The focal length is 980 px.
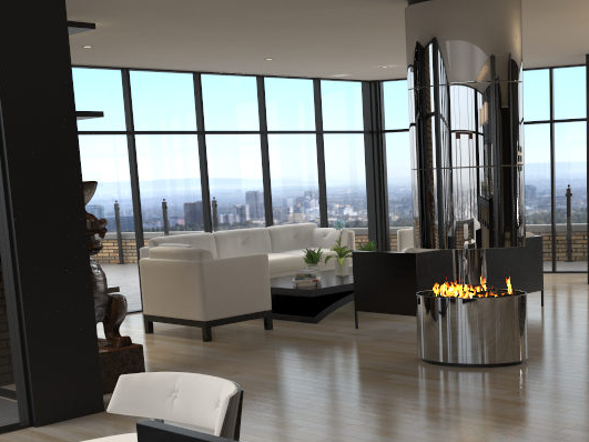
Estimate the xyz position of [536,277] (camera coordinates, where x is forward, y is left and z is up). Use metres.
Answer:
(10.02, -2.51, -0.57)

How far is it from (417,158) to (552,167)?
622 centimetres

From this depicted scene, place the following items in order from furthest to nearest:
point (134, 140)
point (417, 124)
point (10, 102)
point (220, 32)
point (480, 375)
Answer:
point (134, 140) > point (220, 32) > point (417, 124) > point (480, 375) > point (10, 102)

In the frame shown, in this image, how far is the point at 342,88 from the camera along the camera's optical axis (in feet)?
45.2

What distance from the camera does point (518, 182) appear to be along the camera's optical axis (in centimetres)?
713

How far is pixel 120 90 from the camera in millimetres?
11432

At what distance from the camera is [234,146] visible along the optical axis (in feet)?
41.0

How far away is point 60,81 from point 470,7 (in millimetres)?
2839

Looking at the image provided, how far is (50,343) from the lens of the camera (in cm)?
628

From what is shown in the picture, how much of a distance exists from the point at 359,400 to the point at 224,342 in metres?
2.84

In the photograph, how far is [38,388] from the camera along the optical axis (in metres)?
6.22

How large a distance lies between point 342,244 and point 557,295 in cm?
291

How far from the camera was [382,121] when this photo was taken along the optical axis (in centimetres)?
1413

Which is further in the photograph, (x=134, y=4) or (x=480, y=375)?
(x=134, y=4)

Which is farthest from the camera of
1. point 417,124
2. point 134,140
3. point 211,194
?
point 211,194

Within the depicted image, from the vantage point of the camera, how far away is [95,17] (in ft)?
26.0

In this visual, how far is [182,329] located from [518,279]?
136 inches

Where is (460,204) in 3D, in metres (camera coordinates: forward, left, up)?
(7.15, -1.22, 0.12)

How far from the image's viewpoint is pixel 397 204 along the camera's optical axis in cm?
1415

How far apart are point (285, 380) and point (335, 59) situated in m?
5.13

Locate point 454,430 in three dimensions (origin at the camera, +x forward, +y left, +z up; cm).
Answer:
(548, -91, -119)

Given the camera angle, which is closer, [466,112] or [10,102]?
[10,102]

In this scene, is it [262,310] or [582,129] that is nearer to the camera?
[262,310]
